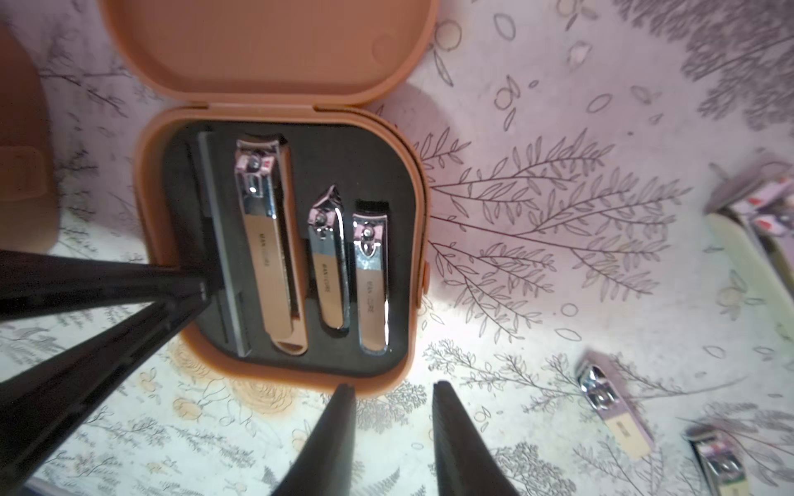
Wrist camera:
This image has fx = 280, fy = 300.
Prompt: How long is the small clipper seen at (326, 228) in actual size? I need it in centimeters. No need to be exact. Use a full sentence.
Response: In real life, the small clipper seen at (326, 228) is about 5cm long.

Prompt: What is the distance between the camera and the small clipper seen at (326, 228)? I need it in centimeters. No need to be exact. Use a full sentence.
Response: From the viewpoint of this photo, the small clipper seen at (326, 228) is 10cm away.

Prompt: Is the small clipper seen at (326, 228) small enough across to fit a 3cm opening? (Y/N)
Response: Y

